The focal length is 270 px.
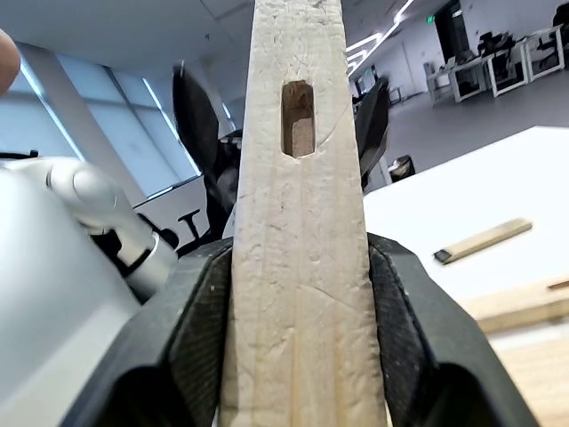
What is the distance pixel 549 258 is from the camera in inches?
12.02

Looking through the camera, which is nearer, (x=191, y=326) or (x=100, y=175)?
(x=191, y=326)

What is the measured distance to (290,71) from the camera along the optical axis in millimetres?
96

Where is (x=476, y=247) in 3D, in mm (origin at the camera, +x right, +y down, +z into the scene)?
(255, 29, 371)

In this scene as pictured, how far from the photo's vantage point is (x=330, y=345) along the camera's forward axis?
0.229 feet

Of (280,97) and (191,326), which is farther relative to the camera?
(280,97)

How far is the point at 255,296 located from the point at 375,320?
32 mm

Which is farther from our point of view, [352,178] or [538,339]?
[538,339]

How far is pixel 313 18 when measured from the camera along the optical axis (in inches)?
4.12

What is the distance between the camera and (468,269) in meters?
0.351

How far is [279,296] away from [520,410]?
2.02 inches

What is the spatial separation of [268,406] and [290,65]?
0.106m

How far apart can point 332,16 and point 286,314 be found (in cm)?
11.1

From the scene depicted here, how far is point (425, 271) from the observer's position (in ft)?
0.208

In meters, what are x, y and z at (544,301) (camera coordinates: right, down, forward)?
(0.229, 0.067, 0.241)

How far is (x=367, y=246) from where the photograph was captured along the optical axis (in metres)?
0.076

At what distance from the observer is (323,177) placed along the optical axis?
0.268 feet

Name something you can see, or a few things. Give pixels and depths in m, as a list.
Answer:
- mortise (297, 116): 0.100 m
